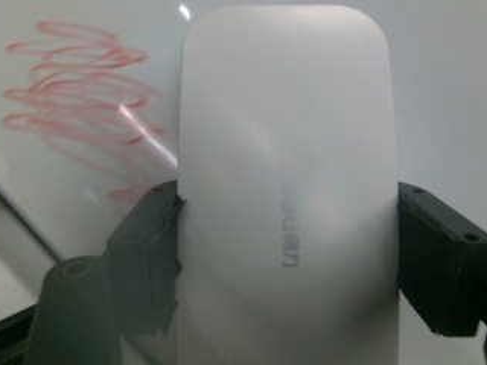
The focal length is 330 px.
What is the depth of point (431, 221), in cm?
7.5
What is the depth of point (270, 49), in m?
0.091
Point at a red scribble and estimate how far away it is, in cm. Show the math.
Pixel: (89, 102)
Opposite edges: (59, 151), (131, 48)
Size in the image = sqrt((131 - 59)^2 + (151 - 48)^2) = 126 px
Actual size ≈ 4.7 cm
Depth = focal length * actual size / size in the image = 330 * 4.7 / 126 = 12.3 cm
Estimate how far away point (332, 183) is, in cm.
8.5
